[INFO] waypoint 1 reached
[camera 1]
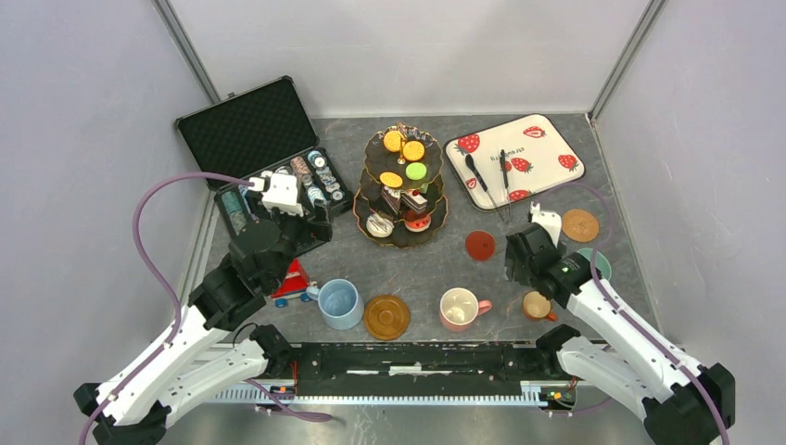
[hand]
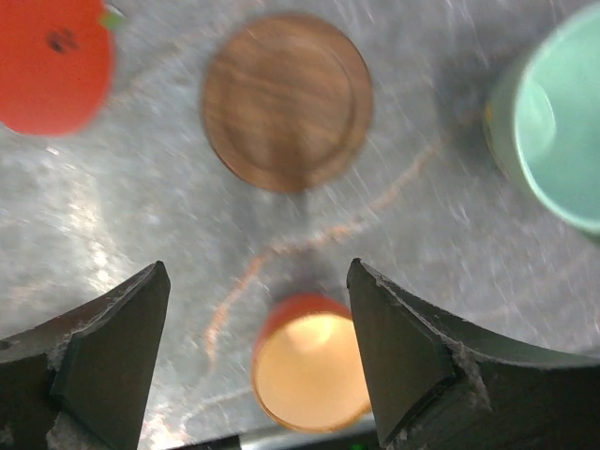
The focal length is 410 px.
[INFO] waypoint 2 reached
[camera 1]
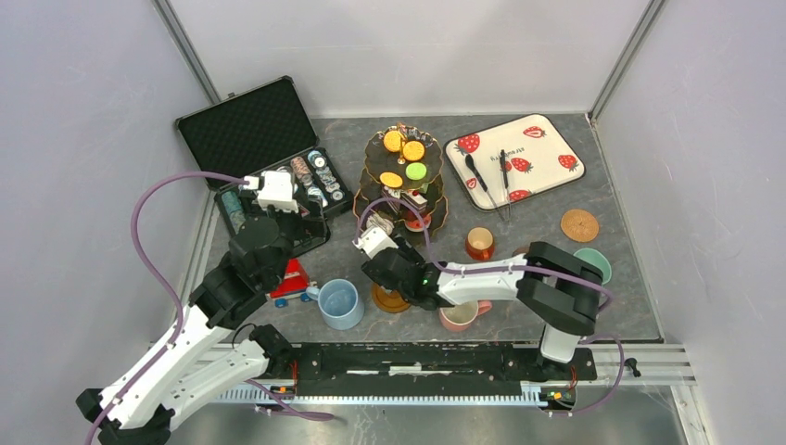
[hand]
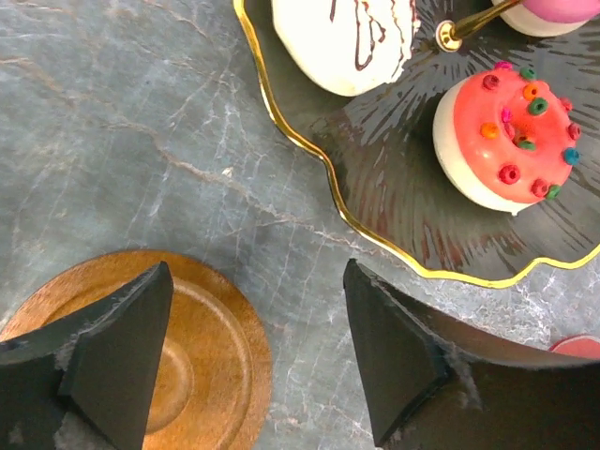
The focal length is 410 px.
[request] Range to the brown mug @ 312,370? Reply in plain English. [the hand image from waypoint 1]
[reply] It's roughly 22.3 centimeters from the lens.
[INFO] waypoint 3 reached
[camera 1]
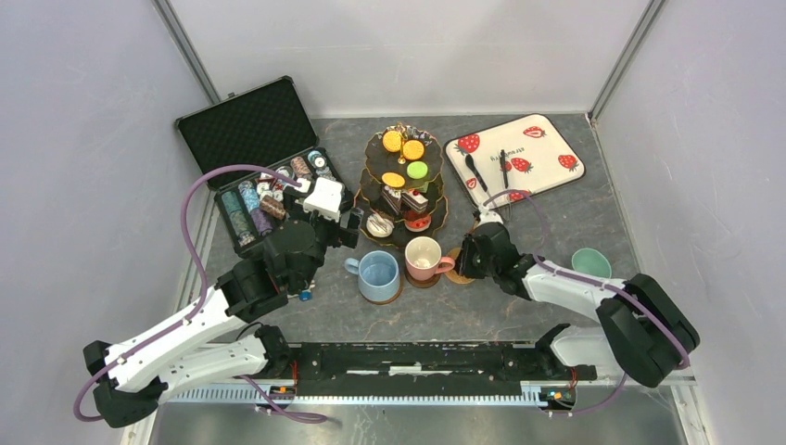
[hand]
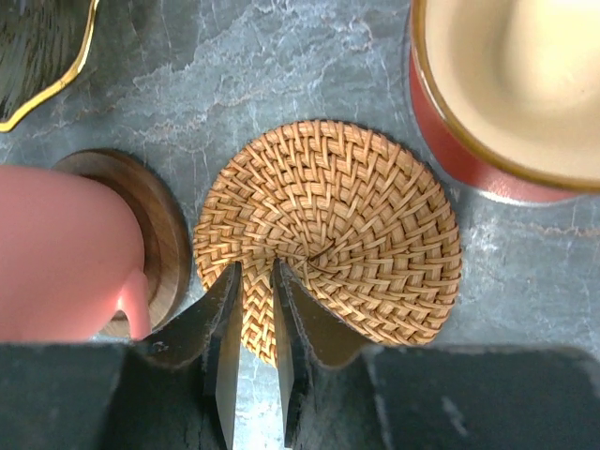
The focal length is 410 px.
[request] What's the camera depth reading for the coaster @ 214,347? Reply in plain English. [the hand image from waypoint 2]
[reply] Close to 16.9 centimeters.
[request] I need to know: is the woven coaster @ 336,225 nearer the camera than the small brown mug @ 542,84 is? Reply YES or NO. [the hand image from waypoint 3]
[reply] NO
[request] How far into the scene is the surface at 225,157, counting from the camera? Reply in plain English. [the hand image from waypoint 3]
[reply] About 15.7 centimeters from the camera.
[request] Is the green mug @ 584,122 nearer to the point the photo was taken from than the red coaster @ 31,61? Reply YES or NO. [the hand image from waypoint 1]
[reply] NO
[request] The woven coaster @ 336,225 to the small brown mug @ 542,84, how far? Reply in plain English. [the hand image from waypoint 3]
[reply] 7.1 centimeters
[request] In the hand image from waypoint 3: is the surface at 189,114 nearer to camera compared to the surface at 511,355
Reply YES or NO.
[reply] NO
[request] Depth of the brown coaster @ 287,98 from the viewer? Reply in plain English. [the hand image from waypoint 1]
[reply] 20.8 centimeters, roughly.
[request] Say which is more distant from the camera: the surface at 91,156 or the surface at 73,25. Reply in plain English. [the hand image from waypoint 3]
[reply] The surface at 91,156 is deeper.
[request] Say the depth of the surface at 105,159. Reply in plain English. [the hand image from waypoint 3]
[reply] Its depth is about 16.8 centimeters.
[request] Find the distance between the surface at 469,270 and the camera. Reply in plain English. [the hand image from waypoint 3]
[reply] Approximately 13.9 centimeters.
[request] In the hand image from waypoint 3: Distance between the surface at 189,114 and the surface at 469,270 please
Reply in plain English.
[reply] Around 11.7 centimeters, point to point.
